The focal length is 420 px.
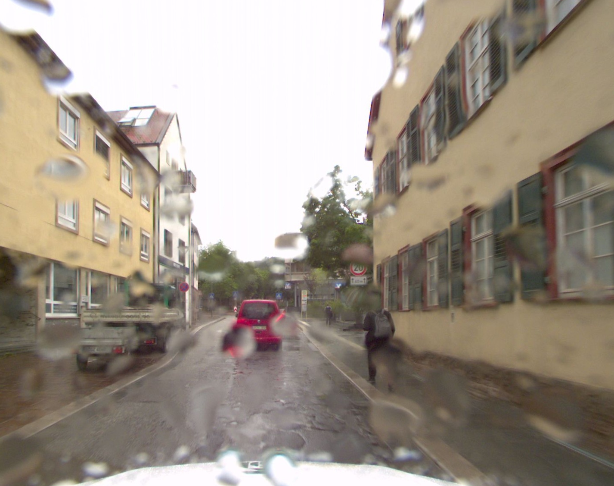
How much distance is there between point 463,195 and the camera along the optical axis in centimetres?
790

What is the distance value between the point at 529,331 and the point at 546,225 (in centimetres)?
132

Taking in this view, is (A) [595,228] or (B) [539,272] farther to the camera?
(B) [539,272]

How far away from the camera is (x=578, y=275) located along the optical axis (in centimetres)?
520

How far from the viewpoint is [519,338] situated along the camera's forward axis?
5898mm

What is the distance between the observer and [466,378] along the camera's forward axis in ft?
23.8

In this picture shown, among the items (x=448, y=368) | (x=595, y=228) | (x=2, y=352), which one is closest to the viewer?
(x=595, y=228)

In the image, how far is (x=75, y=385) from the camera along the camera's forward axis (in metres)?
8.19

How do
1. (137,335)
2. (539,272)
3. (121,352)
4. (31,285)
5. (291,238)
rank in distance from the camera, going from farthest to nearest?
(291,238), (31,285), (137,335), (121,352), (539,272)

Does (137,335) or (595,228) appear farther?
(137,335)

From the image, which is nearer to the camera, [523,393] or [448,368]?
[523,393]

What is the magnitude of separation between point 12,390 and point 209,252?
6737 centimetres

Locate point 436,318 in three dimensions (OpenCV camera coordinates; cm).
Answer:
(258, 157, 886)

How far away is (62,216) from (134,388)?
36.9 ft

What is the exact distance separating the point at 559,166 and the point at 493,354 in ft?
8.79

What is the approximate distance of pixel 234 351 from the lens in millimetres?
13900

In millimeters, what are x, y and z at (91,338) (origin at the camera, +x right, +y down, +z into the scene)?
(-4795, 2057, 8499)

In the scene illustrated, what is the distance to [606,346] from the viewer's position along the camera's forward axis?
4444 mm

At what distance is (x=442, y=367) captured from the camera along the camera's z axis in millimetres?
8265

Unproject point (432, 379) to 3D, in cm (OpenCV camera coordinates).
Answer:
(244, 271, 842)

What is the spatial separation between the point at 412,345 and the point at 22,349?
12.1 meters

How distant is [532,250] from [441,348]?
3.44 m

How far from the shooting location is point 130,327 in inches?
421
